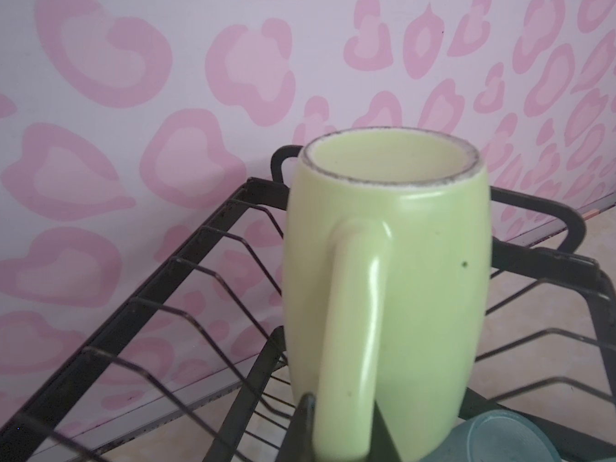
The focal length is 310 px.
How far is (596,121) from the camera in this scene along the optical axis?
410mm

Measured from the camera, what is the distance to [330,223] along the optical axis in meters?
0.080

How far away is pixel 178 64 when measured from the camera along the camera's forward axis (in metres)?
0.195

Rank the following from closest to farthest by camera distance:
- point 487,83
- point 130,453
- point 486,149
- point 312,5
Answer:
1. point 312,5
2. point 487,83
3. point 130,453
4. point 486,149

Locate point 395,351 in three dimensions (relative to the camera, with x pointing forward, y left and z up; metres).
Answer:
(0.085, -0.025, -0.032)

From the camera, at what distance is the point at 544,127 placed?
37.3 cm

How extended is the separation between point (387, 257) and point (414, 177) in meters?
0.023

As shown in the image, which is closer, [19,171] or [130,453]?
[19,171]

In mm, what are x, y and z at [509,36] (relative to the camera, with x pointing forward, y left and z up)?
(275, -191, 171)

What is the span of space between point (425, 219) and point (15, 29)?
211mm

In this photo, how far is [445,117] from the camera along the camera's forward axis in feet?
0.989

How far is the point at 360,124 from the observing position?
269mm

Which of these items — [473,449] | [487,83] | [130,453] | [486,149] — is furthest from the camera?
[486,149]

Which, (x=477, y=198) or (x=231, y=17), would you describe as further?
(x=231, y=17)

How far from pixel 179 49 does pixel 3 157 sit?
0.114 m

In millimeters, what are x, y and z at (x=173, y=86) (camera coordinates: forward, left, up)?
(201, 83, 84)

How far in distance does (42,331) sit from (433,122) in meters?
0.382

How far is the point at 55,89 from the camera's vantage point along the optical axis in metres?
0.182

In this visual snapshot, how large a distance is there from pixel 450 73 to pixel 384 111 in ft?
0.239

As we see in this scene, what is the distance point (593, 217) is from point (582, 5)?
392 millimetres

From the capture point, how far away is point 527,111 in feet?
1.123

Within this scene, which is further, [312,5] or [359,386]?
[312,5]

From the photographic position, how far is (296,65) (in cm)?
22.0
